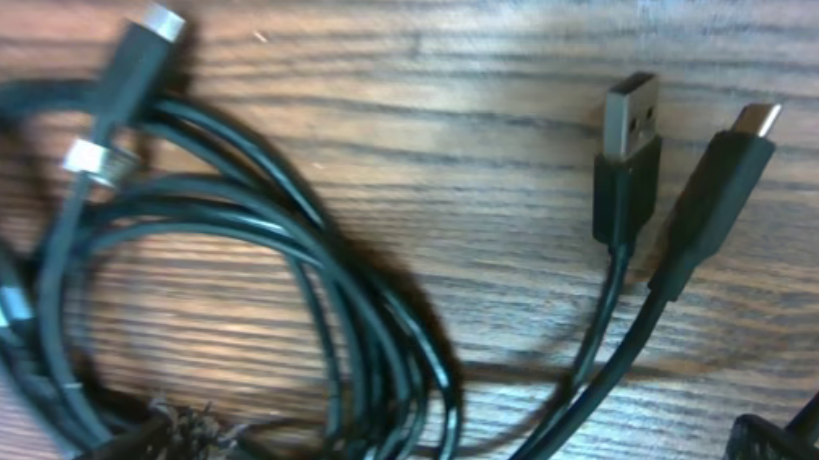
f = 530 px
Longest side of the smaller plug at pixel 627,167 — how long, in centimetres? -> Approximately 3.4 centimetres.
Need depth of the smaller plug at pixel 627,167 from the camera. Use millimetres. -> Approximately 98 millimetres.
